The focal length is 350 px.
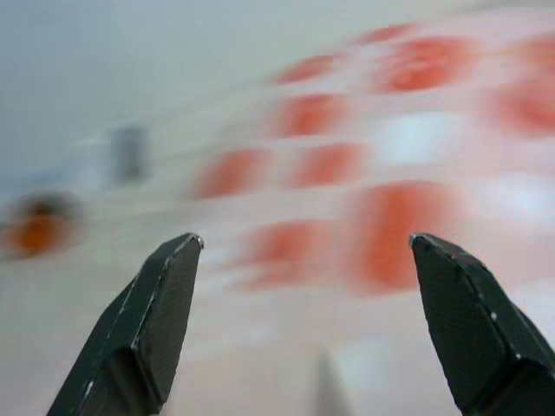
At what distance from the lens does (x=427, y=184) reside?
20.8 centimetres

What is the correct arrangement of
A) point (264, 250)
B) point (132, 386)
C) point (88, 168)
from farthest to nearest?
point (88, 168), point (264, 250), point (132, 386)

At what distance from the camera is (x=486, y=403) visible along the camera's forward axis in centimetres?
7.1

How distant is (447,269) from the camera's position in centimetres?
8.7

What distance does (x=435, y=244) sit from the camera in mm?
96

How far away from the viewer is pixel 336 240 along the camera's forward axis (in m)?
0.208

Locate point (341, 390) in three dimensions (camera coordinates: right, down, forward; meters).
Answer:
(0.027, 0.081, 0.157)

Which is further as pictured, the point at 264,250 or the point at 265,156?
the point at 265,156

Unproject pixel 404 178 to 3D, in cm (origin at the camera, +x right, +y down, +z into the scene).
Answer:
(7.6, -1.7, 21.8)

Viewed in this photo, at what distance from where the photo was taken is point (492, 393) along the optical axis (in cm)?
6.9

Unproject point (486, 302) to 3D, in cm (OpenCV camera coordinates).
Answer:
(4.2, 2.0, 7.3)

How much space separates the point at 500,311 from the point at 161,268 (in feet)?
0.238

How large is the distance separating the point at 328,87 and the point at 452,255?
263mm

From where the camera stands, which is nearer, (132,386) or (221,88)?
(132,386)

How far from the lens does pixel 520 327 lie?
6.8 cm

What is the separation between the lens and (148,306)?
2.84 inches

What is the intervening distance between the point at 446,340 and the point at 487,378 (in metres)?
0.017

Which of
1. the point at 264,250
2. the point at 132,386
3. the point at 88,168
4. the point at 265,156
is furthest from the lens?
the point at 88,168

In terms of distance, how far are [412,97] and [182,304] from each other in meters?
0.243

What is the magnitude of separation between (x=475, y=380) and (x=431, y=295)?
0.086ft

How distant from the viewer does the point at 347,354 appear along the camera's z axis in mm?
163

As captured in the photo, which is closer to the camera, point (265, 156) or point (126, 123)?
point (265, 156)

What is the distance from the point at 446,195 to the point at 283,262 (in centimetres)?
10.0
